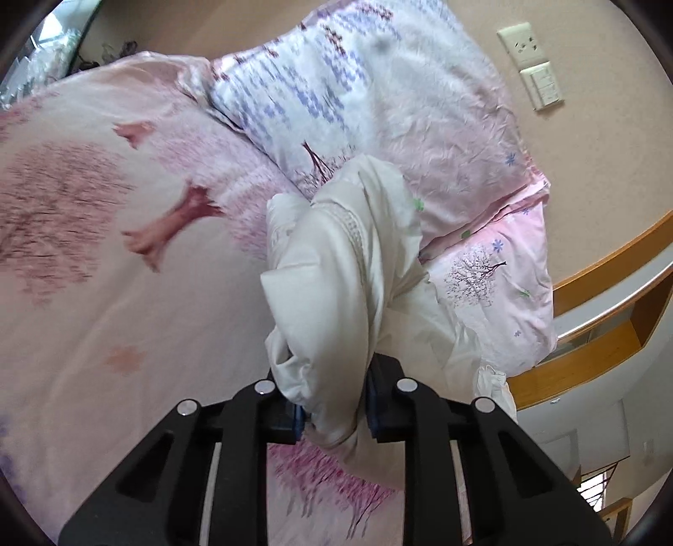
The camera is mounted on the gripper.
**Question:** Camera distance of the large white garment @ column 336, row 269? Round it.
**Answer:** 8 cm.

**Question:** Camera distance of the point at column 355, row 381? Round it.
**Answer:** 8 cm.

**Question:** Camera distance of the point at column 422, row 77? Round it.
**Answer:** 26 cm.

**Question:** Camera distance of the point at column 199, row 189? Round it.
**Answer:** 21 cm.

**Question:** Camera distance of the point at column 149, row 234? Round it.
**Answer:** 16 cm.

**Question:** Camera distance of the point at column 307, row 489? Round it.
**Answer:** 17 cm.

